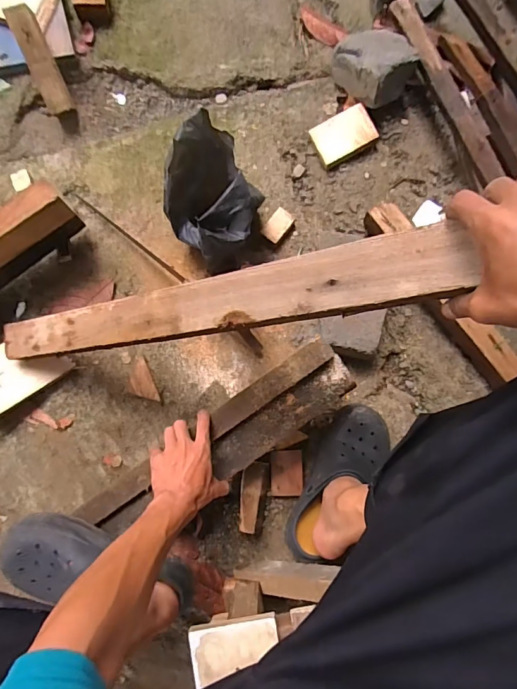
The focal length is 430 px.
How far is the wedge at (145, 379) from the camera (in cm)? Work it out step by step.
Edges: (139, 355), (158, 402)
Physical span ≈ 9.1 cm
Apparent span = √((158 − 139)² + (402 − 355)²) = 51 px
Distance from the camera = focal length × physical span ÷ apparent span = 430 × 9.1 ÷ 51 = 76.7 cm
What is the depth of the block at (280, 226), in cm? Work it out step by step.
Edges: (290, 213), (266, 239)
Physical span ≈ 6.4 cm
Apparent span = √((290 − 266)² + (239 − 213)²) = 35 px
Distance from the camera = focal length × physical span ÷ apparent span = 430 × 6.4 ÷ 35 = 78.6 cm
